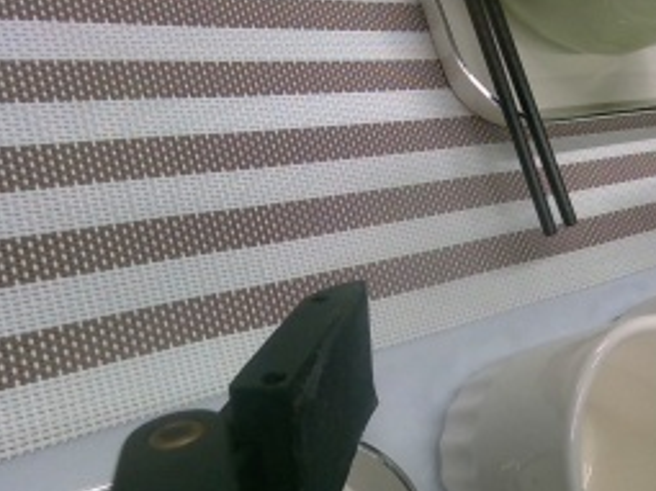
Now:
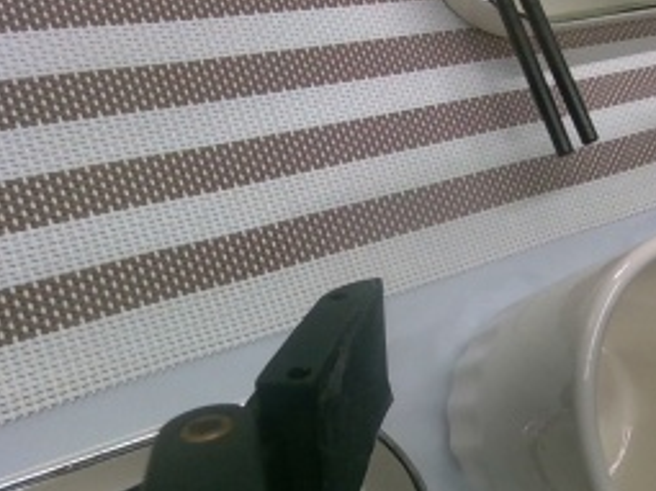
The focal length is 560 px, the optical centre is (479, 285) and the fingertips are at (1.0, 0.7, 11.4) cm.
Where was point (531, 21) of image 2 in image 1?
[528, 120]
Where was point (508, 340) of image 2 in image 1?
[501, 390]
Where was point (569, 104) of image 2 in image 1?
[553, 186]
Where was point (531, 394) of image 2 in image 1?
[520, 434]
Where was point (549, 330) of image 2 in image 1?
[537, 379]
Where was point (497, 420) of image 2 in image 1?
[488, 455]
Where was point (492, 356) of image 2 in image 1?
[486, 403]
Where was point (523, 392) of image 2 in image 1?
[516, 433]
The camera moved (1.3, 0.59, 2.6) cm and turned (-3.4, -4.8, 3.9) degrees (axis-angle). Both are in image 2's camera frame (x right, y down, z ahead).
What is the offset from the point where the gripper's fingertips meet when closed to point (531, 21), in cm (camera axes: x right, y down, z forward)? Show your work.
Match in image 1: (528, 120)
Lens distortion: small
With the camera's turn undone = (528, 120) rotated by (3.4, 4.8, -3.9) degrees = (564, 77)
Shift in y = 77 - 21 = 56 px
Pixels from centre = 77 - 285 = -208 px
Depth = (focal length * move down - pixels from centre * move ahead) / shift = (560 * 0.59 - (-208) * 2.6) / 56 = (330.4 - (-540.8)) / 56 = 871.2 / 56 = 15.6 cm
Right of the camera = (x - centre x) * depth / focal length = (531 - 479) * 15.6 / 560 = 1.4 cm
Down from the camera = (y - centre y) * depth / focal length = (21 - 285) * 15.6 / 560 = -7.4 cm
Offset = (right, down, depth) - fingertips = (1.4, -7.4, 15.6) - (1.0, 0.7, 11.4) = (0.4, -8.1, 4.2) cm
Between the fingers? no
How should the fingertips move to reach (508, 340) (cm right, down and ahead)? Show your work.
Match in image 1: (501, 390)
Lens distortion: small
With the camera's turn undone = (501, 390) rotated by (3.4, 4.8, -3.9) degrees = (554, 353)
Shift in x = 554 - 508 = 46 px
Pixels from centre = 554 - 479 = 75 px
Depth = (focal length * move right - pixels from centre * move ahead) / shift = (560 * 1.3 - 75 * 2.6) / 46 = (728 - 195) / 46 = 533 / 46 = 11.6 cm
Right of the camera = (x - centre x) * depth / focal length = (508 - 479) * 11.6 / 560 = 0.6 cm
Down from the camera = (y - centre y) * depth / focal length = (340 - 285) * 11.6 / 560 = 1.1 cm
Offset = (right, down, depth) - fingertips = (0.6, 1.1, 11.6) - (1.0, 0.7, 11.4) = (-0.4, 0.4, 0.2) cm
Between the fingers? yes
